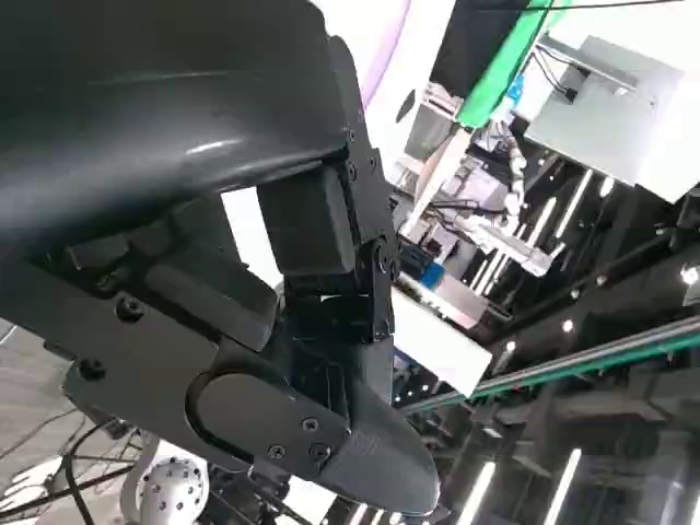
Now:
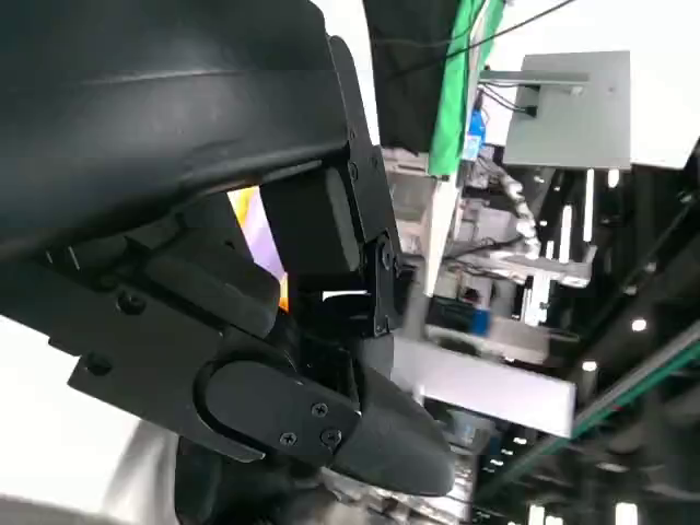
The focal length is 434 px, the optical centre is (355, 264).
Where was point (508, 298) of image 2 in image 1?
[464, 260]
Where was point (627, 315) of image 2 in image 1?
[561, 314]
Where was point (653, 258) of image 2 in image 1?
[605, 273]
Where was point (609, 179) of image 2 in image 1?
[603, 187]
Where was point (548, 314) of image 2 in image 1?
[493, 288]
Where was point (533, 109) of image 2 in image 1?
[573, 94]
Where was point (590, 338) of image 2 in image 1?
[520, 322]
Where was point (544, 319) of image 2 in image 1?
[487, 292]
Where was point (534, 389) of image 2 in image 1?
[456, 348]
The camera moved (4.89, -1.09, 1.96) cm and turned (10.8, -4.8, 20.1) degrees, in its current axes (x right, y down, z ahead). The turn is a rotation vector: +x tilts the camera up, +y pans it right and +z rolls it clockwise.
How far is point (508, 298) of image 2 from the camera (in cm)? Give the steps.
In image 1: (464, 260)
Lens distortion: small
With the camera's turn undone = (464, 260) rotated by (-10.8, 4.8, -20.1) degrees = (510, 297)
Disparity in x = 510 - 508 = 2 px, too small to triangulate
Estimated depth ≈ 573.6 cm
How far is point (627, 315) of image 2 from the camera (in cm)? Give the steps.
In image 1: (561, 314)
Lens distortion: small
With the camera's turn undone = (561, 314) rotated by (-10.8, 4.8, -20.1) degrees = (633, 315)
Disparity in x = 633 - 627 = 6 px, too small to triangulate
Estimated depth ≈ 453.8 cm
